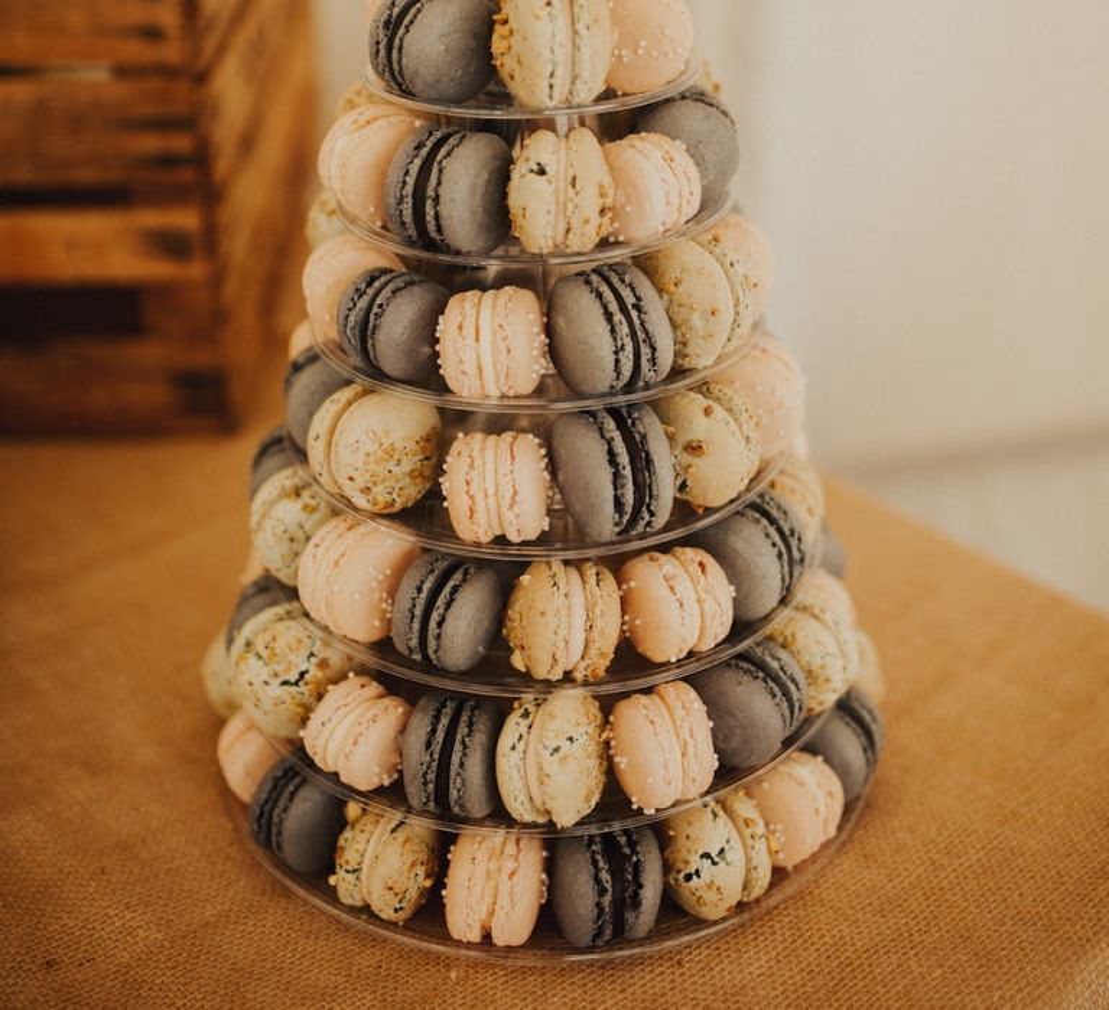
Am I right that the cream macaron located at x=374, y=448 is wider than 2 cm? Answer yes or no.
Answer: yes
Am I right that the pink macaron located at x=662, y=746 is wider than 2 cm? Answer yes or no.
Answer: yes
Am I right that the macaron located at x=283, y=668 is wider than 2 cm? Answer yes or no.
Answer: yes
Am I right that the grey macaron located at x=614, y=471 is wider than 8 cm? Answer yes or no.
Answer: no
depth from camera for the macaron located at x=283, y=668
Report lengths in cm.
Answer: 70.6 cm
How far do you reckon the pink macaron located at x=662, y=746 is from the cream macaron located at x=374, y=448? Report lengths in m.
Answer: 0.136 m
